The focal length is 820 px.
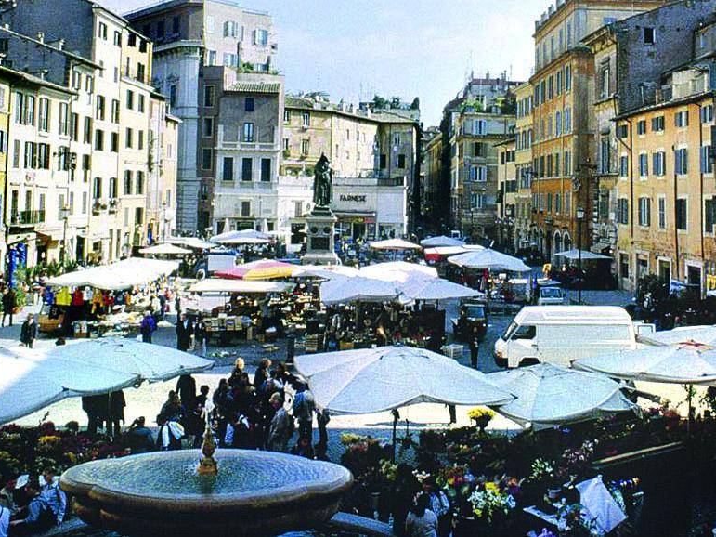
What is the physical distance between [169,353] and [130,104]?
48.5 meters

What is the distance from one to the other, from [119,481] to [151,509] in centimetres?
126

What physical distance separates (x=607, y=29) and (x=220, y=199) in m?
38.5

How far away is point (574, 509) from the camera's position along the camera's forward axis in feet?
31.6

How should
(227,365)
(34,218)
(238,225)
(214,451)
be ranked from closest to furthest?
(214,451) < (227,365) < (34,218) < (238,225)

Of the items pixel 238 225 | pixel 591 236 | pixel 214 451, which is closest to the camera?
pixel 214 451

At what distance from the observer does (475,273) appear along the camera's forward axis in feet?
150

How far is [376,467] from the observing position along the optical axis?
1147 centimetres

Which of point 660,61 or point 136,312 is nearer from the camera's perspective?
point 136,312

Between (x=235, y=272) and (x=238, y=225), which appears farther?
(x=238, y=225)

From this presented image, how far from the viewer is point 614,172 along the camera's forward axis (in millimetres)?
47749

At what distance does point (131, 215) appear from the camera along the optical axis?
61121mm

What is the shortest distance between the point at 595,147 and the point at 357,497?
48.1m

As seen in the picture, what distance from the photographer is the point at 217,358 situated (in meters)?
24.1

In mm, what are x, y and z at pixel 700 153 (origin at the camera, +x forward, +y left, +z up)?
(36433, -15225, 5095)

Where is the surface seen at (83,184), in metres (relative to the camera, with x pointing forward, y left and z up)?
(52.44, 17.44, 5.33)

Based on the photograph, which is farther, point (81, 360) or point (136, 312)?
point (136, 312)

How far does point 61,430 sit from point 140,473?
5.96 meters

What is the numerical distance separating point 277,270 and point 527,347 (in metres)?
11.5

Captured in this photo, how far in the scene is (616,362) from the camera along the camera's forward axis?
540 inches

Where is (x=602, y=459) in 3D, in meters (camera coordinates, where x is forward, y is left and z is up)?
(11.30, -3.36, -2.63)

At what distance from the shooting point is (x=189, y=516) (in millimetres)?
7141

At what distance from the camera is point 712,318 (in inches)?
1007
